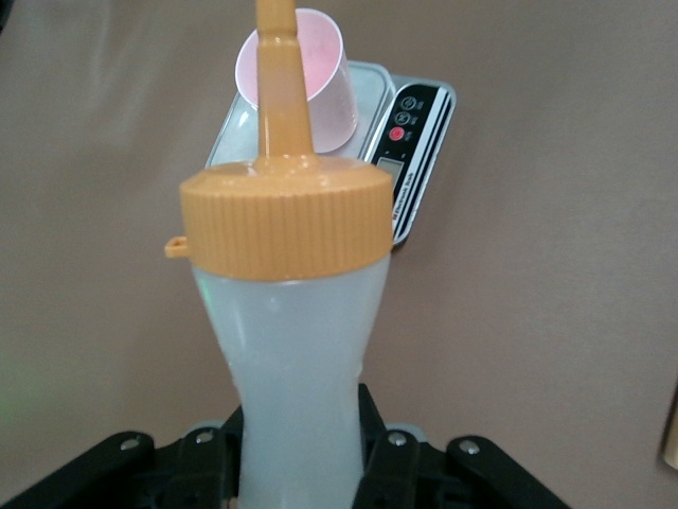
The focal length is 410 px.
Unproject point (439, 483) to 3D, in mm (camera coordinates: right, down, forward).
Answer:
(25, 58, 105)

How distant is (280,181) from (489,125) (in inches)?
12.08

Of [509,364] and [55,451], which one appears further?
[55,451]

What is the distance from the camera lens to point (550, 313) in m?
0.295

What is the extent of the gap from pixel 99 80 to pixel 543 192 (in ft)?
1.737

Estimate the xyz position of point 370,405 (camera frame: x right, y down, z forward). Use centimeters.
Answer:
(1.0, 5.1, 14.0)

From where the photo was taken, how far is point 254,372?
0.322 ft

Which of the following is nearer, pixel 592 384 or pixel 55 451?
pixel 592 384

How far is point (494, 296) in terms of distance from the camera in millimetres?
309

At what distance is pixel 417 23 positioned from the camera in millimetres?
382

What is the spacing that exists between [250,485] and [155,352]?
32.1 cm

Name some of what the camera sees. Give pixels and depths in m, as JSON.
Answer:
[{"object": "sauce", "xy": [291, 350], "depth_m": 0.093}, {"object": "pink cup", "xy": [317, 91], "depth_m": 0.266}]

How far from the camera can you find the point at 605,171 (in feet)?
0.998

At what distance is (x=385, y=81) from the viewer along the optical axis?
1.122 feet

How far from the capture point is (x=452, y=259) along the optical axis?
325 millimetres

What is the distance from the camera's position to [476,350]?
30.5 centimetres

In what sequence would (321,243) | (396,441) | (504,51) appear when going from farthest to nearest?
1. (504,51)
2. (396,441)
3. (321,243)

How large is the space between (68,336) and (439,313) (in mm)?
388
